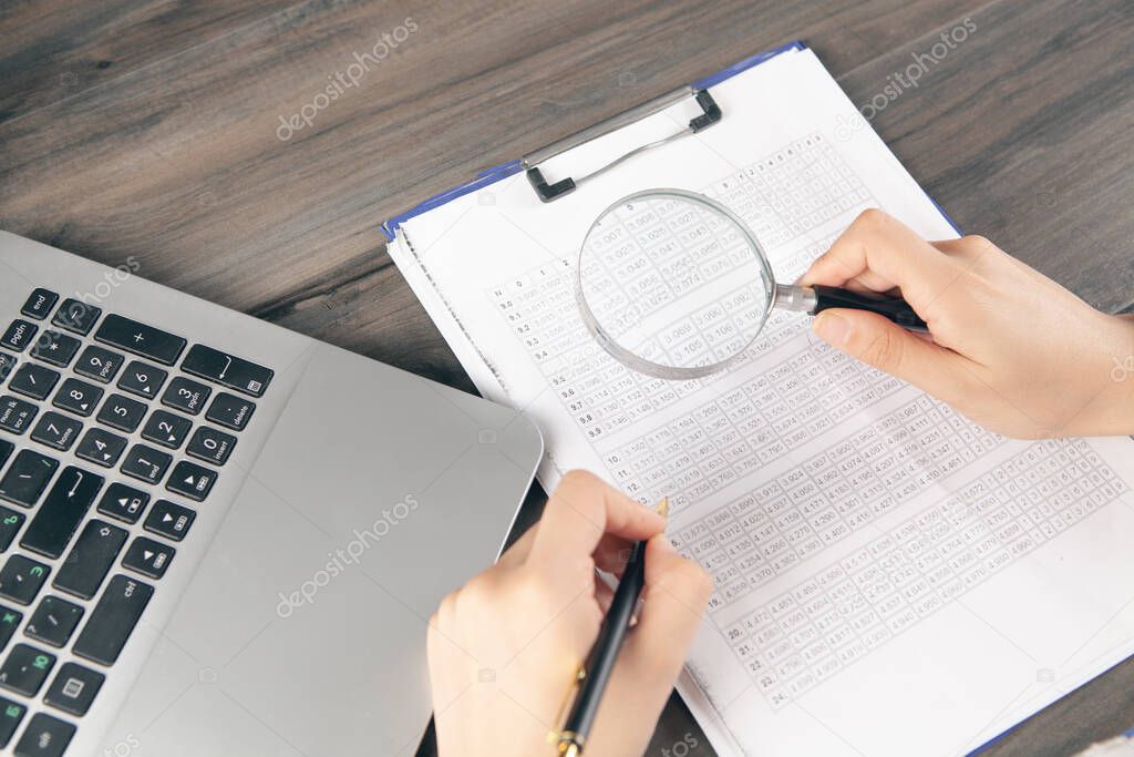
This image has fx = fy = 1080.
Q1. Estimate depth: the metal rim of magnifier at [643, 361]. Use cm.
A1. 47.7 centimetres

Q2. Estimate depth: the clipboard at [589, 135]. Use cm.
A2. 51.2 centimetres

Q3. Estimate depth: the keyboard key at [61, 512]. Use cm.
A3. 42.1 centimetres

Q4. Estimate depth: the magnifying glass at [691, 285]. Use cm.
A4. 49.2 centimetres

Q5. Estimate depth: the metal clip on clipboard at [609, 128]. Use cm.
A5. 51.4 centimetres

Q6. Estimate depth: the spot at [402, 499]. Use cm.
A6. 44.2 centimetres

